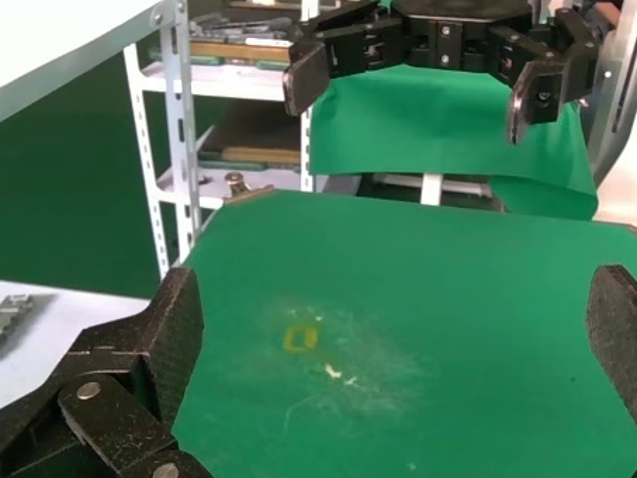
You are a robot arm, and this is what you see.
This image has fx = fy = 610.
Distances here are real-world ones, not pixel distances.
d(the spot at pixel <20, 340>, the spot at pixel <85, 241>)	1.34 m.
Euclidean the spot at pixel <594, 197>–the spot at pixel <62, 266>	1.50 m.
farther target (the spot at pixel <62, 266>, the spot at pixel <20, 340>)	The spot at pixel <62, 266>.
line length the spot at pixel <484, 391> to the spot at pixel <135, 243>	1.63 m.
the spot at pixel <85, 241> range from camera	1.99 m.
the spot at pixel <594, 197> depth (from camera)	1.24 m.
